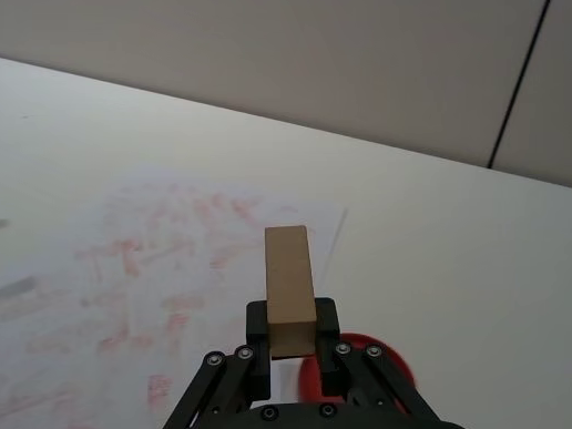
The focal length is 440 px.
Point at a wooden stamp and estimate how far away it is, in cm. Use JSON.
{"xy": [288, 273], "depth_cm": 16.9}
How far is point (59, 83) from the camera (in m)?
0.598
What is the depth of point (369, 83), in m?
0.502
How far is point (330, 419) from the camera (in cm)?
10.6
